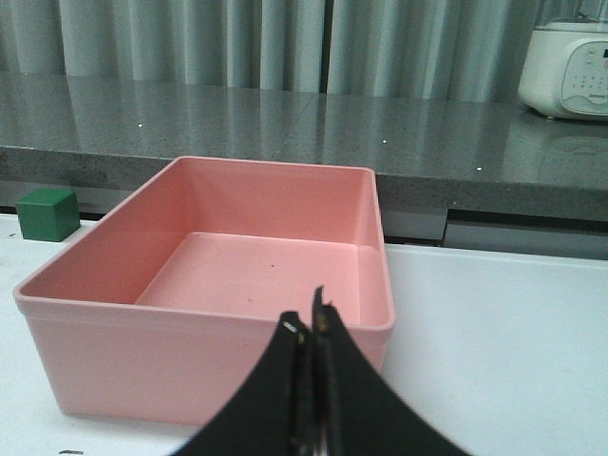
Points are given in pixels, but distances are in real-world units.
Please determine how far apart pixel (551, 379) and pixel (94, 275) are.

around 38.3 cm

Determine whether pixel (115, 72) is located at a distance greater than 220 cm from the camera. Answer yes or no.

no

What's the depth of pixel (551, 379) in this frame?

around 38.7 cm

